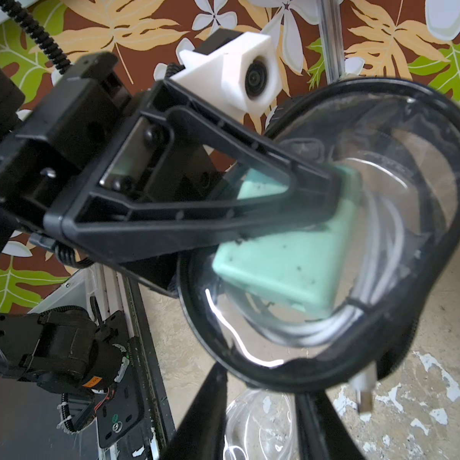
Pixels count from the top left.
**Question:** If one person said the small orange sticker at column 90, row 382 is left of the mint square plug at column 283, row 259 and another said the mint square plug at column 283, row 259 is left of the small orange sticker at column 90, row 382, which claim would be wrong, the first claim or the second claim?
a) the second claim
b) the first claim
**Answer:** a)

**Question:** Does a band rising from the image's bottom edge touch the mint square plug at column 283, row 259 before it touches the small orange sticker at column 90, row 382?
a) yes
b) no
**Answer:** b)

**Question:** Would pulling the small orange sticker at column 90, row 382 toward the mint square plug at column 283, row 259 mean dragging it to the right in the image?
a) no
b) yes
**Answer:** b)

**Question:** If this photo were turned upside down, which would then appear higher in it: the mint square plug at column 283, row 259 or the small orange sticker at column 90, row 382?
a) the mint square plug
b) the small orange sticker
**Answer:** b)

